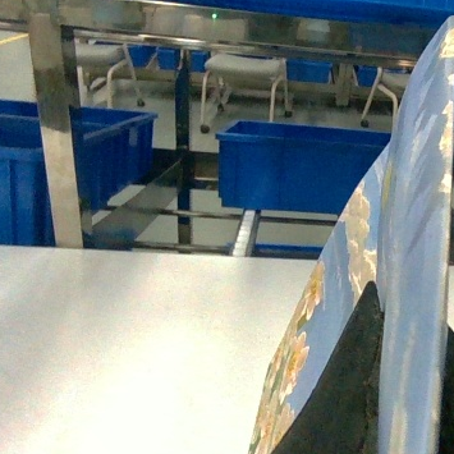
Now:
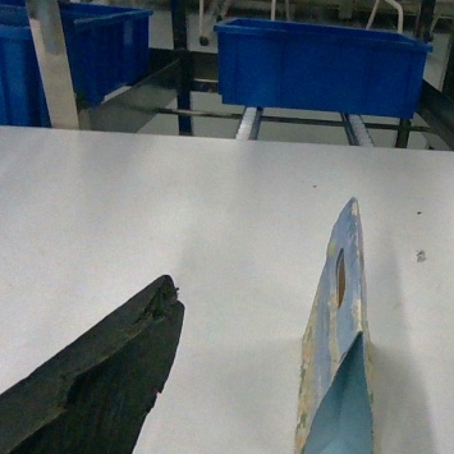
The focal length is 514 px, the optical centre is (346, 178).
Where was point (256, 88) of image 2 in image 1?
[255, 192]
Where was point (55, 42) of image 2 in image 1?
[65, 167]
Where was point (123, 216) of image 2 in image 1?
[121, 346]
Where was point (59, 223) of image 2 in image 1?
[57, 354]
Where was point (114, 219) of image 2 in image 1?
[112, 349]
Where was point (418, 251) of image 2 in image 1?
hidden
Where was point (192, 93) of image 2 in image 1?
[192, 192]
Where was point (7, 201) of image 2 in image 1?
[6, 331]
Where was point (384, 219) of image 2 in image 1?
hidden
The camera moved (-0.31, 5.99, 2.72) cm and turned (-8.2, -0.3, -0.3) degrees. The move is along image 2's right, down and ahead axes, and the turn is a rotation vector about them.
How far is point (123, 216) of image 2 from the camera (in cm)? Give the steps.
Match in image 1: (121, 346)
Lens distortion: small
Without the rotation = (121, 346) rotated by (8.2, 0.3, 0.3) degrees = (131, 266)
Shift in y = 266 - 216 = 50 px
Pixels from centre = 266 - 178 = 88 px
Depth = (focal length * move down - pixels from centre * move ahead) / shift = (514 * 5.99 - 88 * 2.72) / 50 = (3078.86 - 239.36) / 50 = 2839.5 / 50 = 56.8 cm
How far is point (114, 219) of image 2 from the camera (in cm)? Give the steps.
Match in image 1: (112, 349)
Lens distortion: small
Without the rotation = (112, 349) rotated by (8.2, 0.3, 0.3) degrees = (123, 269)
Shift in y = 269 - 219 = 50 px
Pixels from centre = 269 - 178 = 91 px
Depth = (focal length * move down - pixels from centre * move ahead) / shift = (514 * 5.99 - 91 * 2.72) / 50 = (3078.86 - 247.52) / 50 = 2831.34 / 50 = 56.6 cm
